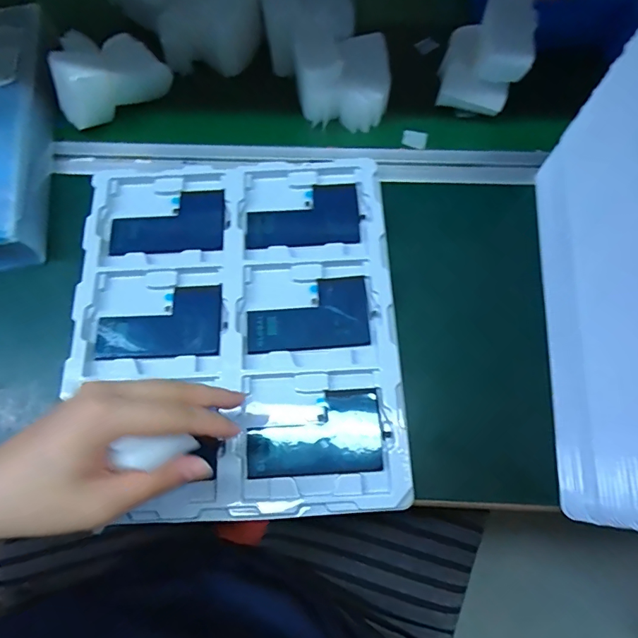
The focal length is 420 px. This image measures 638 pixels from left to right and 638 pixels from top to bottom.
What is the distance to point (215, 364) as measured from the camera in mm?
365

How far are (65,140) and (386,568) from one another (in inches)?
21.81

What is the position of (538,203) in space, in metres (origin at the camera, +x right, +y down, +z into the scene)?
(0.215, -0.113, 0.414)

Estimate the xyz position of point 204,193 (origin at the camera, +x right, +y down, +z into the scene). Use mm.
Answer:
(-114, -125, 421)

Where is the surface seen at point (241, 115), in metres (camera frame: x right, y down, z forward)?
(-0.091, -0.239, 0.495)

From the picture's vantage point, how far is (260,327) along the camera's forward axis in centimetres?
37.4

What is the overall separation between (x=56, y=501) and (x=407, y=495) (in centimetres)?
23.3

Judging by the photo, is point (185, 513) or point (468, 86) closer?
point (185, 513)

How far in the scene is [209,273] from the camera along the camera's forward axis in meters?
0.39

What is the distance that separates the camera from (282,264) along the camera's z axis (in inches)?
15.45

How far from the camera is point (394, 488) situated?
32.7 centimetres

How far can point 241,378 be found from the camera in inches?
13.99

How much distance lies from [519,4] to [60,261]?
489 millimetres

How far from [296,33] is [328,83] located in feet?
0.18

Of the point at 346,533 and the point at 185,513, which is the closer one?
the point at 185,513

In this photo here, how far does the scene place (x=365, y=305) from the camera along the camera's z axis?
0.38 metres

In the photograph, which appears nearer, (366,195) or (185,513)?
(185,513)

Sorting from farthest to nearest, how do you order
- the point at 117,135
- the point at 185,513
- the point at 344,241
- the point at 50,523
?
1. the point at 117,135
2. the point at 344,241
3. the point at 185,513
4. the point at 50,523

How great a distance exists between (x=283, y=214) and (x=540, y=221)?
0.815 feet

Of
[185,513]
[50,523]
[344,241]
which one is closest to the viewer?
[50,523]

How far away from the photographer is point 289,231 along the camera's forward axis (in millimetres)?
403

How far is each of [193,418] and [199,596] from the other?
169mm

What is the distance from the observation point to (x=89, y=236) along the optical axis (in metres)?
0.40
